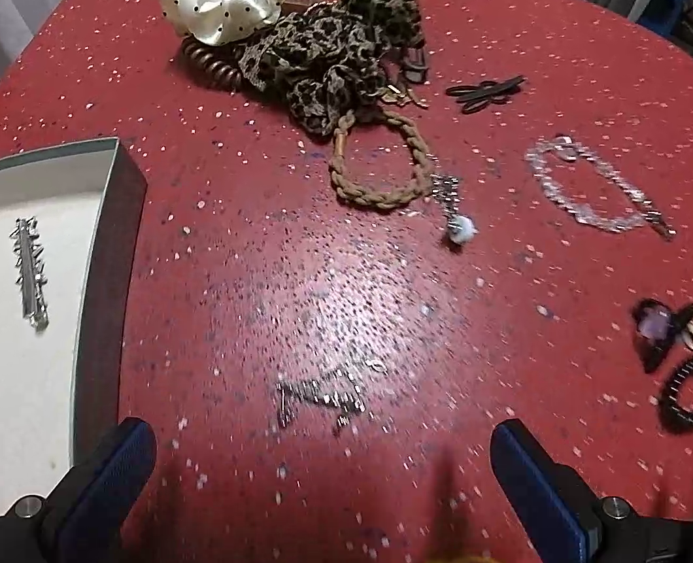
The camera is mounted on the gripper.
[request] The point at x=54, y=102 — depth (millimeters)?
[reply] about 202 mm
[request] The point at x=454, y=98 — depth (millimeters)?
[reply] about 216 mm
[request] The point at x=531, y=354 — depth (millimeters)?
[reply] about 165 mm
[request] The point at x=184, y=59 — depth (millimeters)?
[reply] about 216 mm
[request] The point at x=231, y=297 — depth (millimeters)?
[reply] about 165 mm
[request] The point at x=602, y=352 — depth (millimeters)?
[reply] about 168 mm
